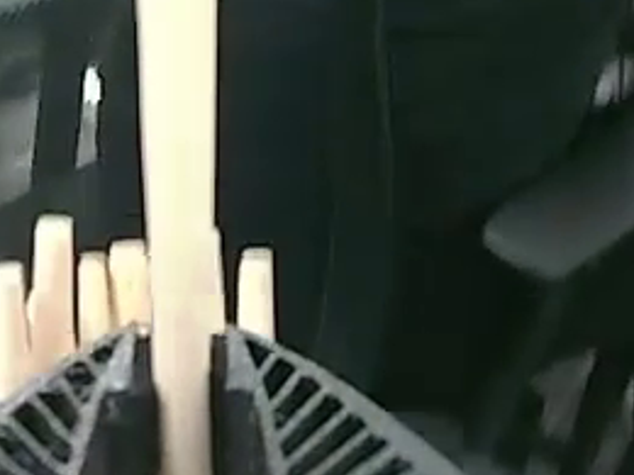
[request] Estimate the true distance between the point at (547, 239) and the point at (410, 101). Use inches. Just the number.
[reply] 4.2
[request] Estimate the true distance between the point at (591, 230) and the point at (571, 205). Use inches. Just the number.
[reply] 0.9
[request] Estimate the true distance between the point at (423, 161) and the point at (615, 176). Use inches. Just the number.
[reply] 4.8
[request] How far is the point at (547, 239) from where the picture was taken in inches? Just the number.
[reply] 23.5
[request] If I'm looking through this camera, how far away is the point at (423, 161) in inches? Just the number.
[reply] 24.5
[request] 60in — is the point at (313, 142) closer than that to the camera? Answer yes or no.
[reply] Yes
[request] depth from camera for the point at (615, 176)
Use inches. Just the number.
[reply] 25.8
[request] How far back from the lens is the point at (410, 101) in inches? Just the number.
[reply] 23.6
